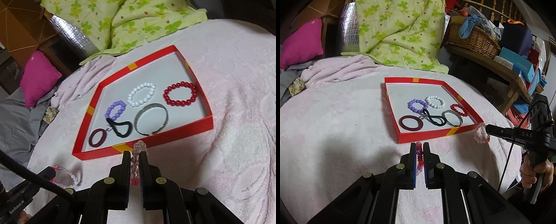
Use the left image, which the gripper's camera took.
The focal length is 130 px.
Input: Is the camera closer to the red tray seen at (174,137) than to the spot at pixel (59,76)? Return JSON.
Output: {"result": true}
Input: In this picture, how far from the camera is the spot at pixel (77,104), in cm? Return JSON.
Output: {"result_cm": 54}
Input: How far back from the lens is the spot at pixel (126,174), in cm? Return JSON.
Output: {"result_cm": 8}
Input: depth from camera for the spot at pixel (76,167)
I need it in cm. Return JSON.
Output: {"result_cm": 27}
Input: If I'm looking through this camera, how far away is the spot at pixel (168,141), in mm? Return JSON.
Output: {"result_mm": 186}
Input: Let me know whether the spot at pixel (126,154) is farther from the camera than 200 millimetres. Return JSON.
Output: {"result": false}
